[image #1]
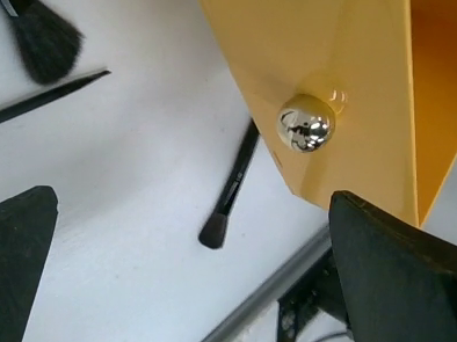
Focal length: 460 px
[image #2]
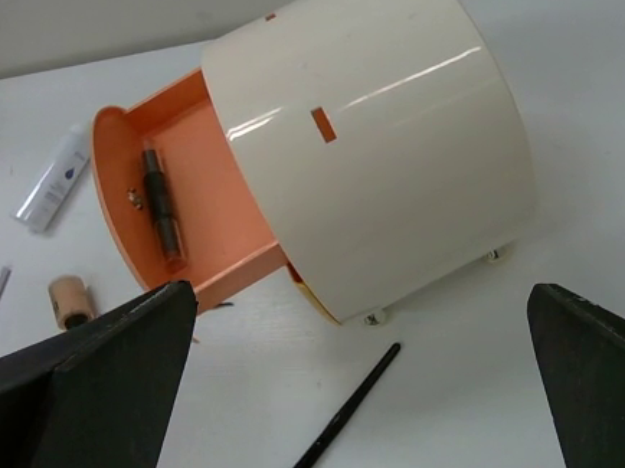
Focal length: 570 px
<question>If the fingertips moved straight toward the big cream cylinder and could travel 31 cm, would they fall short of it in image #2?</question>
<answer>nope</answer>
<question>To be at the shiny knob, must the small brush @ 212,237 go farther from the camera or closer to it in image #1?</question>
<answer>closer</answer>
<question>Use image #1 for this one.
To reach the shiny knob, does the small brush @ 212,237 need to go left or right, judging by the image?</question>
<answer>right</answer>
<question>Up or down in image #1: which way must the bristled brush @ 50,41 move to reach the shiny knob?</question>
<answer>down</answer>
